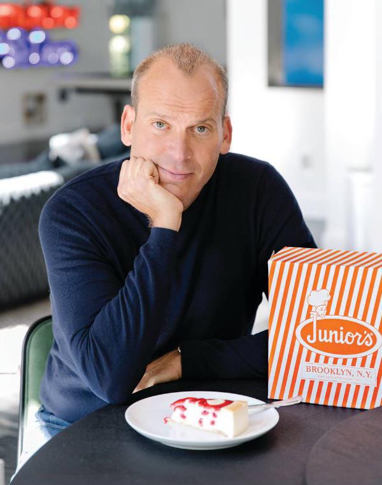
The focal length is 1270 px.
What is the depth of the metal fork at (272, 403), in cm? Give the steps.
Edges: (249, 408), (302, 400)
Real size ≈ 6.8 cm
Size in pixels = sqrt((302 - 249)^2 + (408 - 400)^2) = 54 px
Depth = focal length * real size / size in pixels = 1270 * 6.8 / 54 = 159.9 cm
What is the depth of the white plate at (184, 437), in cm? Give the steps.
Edges: (124, 418), (279, 418)
Real size ≈ 18.9 cm
Size in pixels = 279 - 124 = 155 px
Depth = focal length * real size / size in pixels = 1270 * 18.9 / 155 = 154.9 cm
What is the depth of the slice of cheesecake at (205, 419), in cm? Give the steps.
Edges: (171, 413), (248, 420)
Real size ≈ 9.4 cm
Size in pixels = sqrt((248 - 171)^2 + (420 - 413)^2) = 77 px
Depth = focal length * real size / size in pixels = 1270 * 9.4 / 77 = 155.0 cm
